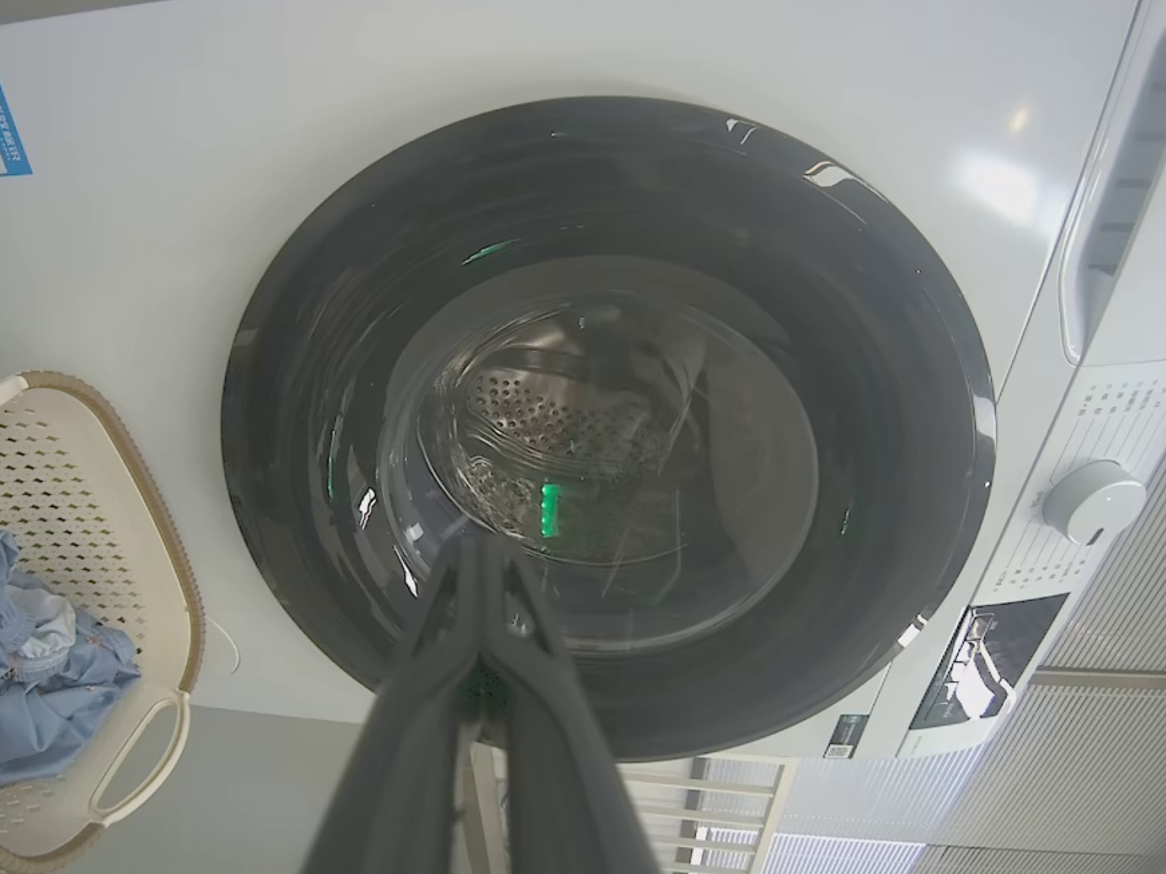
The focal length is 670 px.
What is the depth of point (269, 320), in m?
0.373
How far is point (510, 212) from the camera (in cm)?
33.8
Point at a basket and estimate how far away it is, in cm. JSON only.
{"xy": [38, 469], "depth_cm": 45.5}
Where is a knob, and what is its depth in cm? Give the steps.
Location: (1091, 506)
Opposite edges: (1067, 537), (1121, 467)
Span in the image = √((1121 − 1067)² + (537 − 467)²) = 88 px
Real span ≈ 5.1 cm
Depth = focal length × real span / span in the image = 670 × 5.1 / 88 = 38.8 cm
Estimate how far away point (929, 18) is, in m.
0.286
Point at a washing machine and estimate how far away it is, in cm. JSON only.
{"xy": [704, 279], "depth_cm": 36.1}
